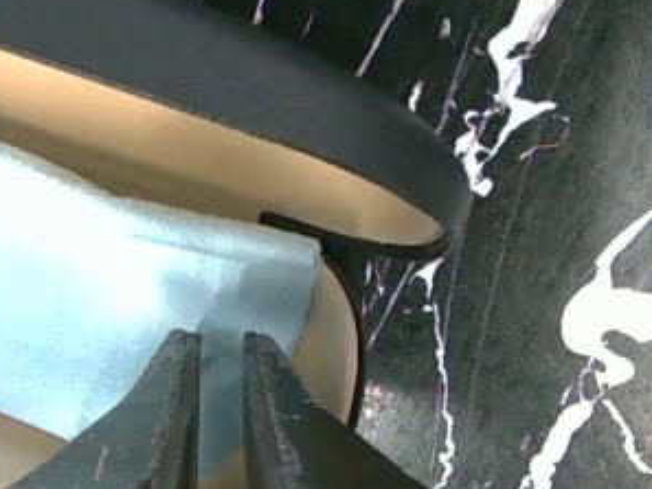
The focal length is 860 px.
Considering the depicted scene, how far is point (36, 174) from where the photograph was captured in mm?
134

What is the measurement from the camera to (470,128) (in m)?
0.146

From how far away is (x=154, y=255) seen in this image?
0.138 m

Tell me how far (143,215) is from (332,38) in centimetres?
4.3

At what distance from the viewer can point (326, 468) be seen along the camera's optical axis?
0.083 metres

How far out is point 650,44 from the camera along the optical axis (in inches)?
5.48

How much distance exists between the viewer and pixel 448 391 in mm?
160

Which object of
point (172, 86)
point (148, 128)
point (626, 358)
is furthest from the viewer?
point (626, 358)

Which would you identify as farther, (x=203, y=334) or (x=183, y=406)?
(x=203, y=334)

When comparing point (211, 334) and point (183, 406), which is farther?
point (211, 334)

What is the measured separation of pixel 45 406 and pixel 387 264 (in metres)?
0.065

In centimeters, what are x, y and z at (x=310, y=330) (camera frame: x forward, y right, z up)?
(14.3, -0.3, -1.4)

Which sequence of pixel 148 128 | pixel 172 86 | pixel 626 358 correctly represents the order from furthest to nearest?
pixel 626 358 → pixel 148 128 → pixel 172 86

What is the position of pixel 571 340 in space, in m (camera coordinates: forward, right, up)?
(0.154, 0.042, -0.017)

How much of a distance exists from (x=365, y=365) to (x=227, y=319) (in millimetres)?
32

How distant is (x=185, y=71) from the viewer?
3.41 inches

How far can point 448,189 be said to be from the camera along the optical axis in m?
0.105

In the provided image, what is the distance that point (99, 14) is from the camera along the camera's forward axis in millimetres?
85

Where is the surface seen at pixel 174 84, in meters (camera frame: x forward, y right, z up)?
(0.087, -0.016, 0.016)

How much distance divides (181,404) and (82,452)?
19 millimetres

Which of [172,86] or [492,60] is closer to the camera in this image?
[172,86]

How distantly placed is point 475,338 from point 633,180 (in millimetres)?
37
